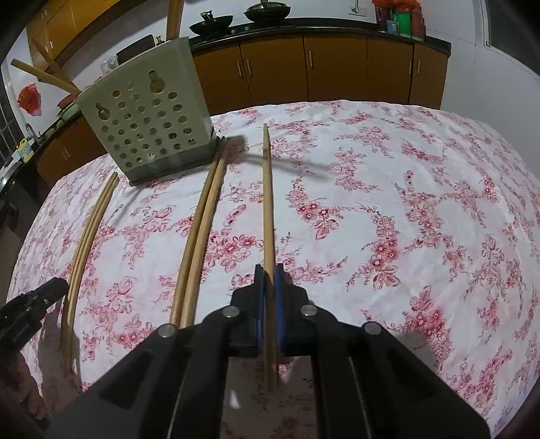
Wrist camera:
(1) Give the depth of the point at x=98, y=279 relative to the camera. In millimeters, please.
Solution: 146 mm
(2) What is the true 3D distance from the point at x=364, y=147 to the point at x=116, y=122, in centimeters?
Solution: 27.4 cm
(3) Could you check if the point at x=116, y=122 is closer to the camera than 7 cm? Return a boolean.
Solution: false
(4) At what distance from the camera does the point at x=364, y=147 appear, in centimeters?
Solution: 20.6 cm
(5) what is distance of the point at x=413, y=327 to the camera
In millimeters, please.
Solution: 93 mm
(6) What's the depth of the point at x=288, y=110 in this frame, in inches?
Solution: 11.1 in
